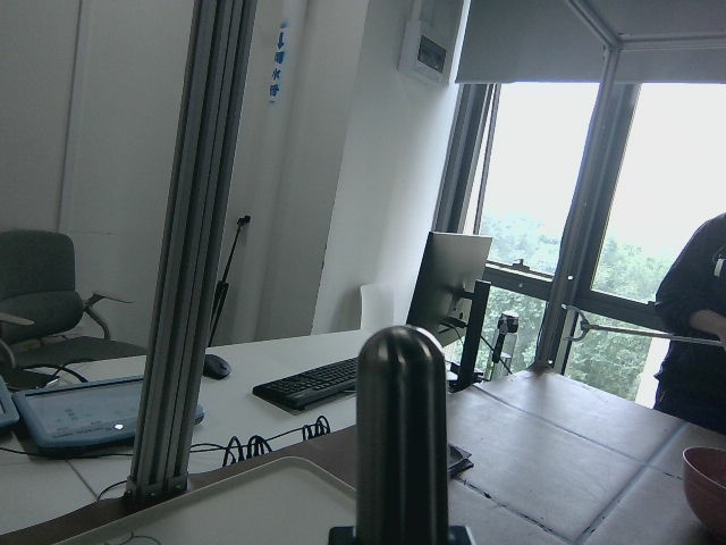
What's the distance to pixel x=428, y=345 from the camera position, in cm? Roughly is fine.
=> 12
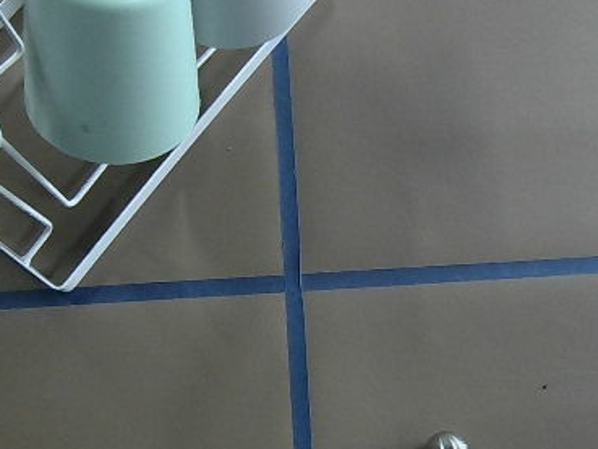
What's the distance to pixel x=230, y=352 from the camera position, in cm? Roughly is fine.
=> 41
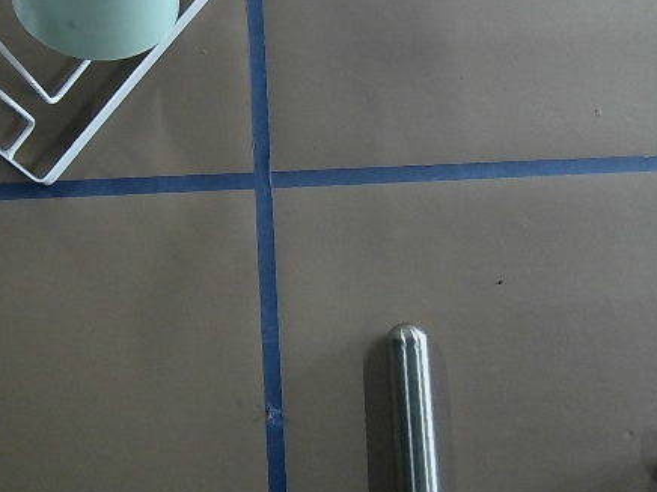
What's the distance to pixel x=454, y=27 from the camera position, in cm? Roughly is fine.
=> 42
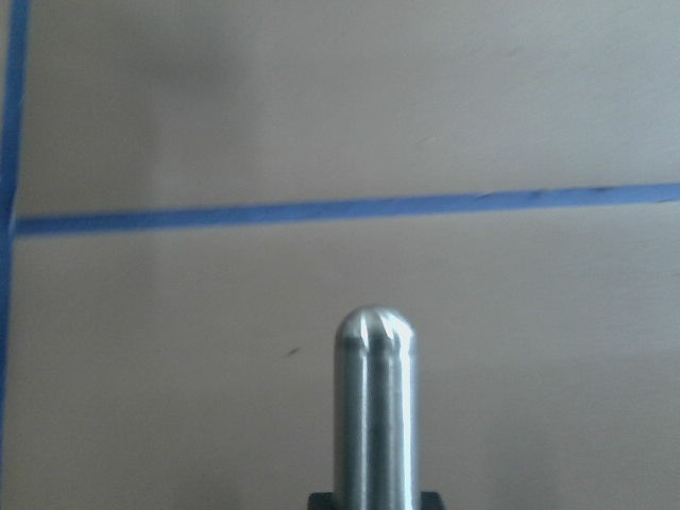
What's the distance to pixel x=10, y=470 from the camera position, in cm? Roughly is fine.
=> 21
